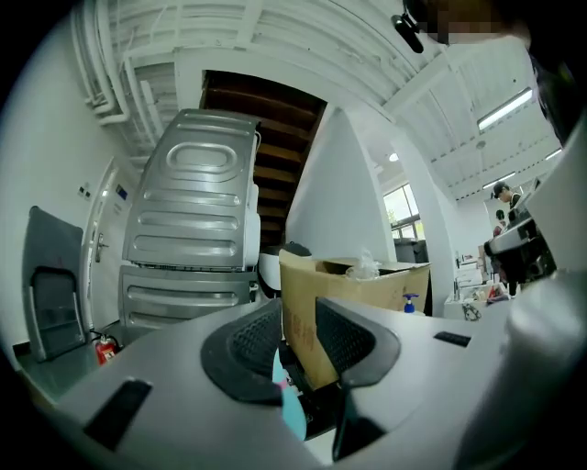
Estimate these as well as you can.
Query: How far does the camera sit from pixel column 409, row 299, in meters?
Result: 0.317 meters
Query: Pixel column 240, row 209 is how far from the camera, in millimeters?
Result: 529 millimeters
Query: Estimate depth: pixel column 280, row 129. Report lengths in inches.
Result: 50.8 inches
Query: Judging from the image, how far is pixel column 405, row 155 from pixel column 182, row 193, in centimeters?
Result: 214.0 centimeters
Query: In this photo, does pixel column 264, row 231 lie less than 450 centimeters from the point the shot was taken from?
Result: yes
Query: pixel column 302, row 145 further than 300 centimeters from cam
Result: no
